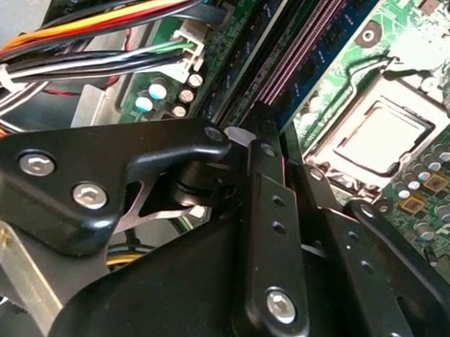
camera-to-square silver processor distance ... 0.175 m
the square silver processor real width ... 0.055 m
